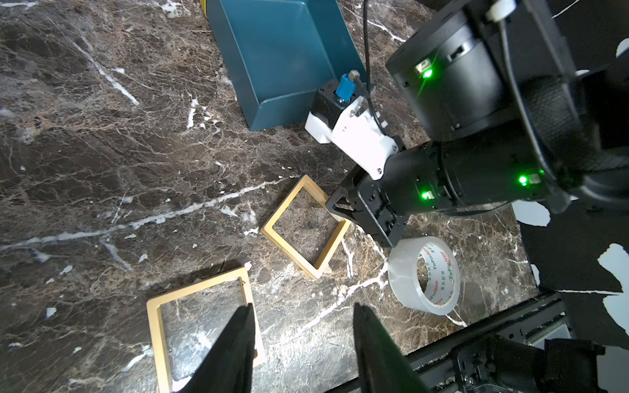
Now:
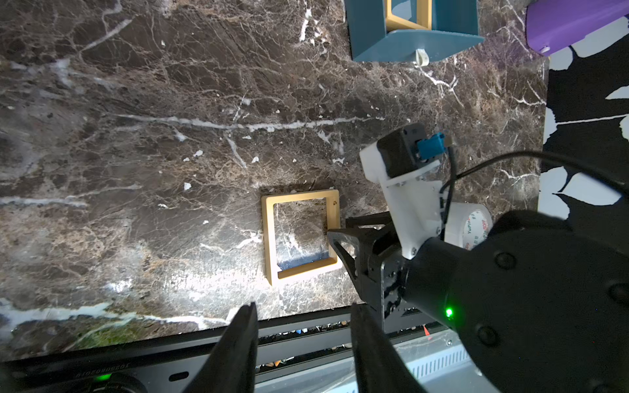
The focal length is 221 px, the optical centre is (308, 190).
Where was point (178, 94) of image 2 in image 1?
[40, 213]
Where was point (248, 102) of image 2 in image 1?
[129, 200]
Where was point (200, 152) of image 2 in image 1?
[68, 268]
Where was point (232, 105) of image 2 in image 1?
[109, 207]
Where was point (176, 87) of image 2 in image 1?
[38, 207]
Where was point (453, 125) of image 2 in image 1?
hidden
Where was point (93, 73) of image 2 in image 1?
out of view
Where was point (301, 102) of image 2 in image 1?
[196, 184]
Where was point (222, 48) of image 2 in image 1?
[96, 156]
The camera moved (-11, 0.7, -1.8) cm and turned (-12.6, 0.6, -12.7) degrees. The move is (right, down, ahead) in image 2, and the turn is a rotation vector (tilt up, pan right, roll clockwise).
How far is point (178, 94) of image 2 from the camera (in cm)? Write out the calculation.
In image 1: (40, 213)
Lens distortion: small
With the camera's turn undone = (40, 213) rotated by (12.6, -0.6, 12.7) degrees = (33, 102)
Parallax in x = 33 - 178 = -145 px
Pixels from centre = 33 - 308 = -275 px
Depth = (focal length · move right - pixels from centre · move ahead) / parallax = (221 · (-11) - (-275) · (-1.8)) / (-145) = (-2431 - 495) / (-145) = -2926 / (-145) = 20.2 cm
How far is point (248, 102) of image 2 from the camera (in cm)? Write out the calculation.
In image 1: (129, 200)
Lens distortion: small
With the camera's turn undone = (129, 200) rotated by (12.6, -0.6, 12.7) degrees = (127, 109)
Parallax in x = 127 - 248 = -121 px
Pixels from centre = 127 - 308 = -181 px
Depth = (focal length · move right - pixels from centre · move ahead) / parallax = (221 · (-11) - (-181) · (-1.8)) / (-121) = (-2431 - 325.8) / (-121) = -2756.8 / (-121) = 22.8 cm
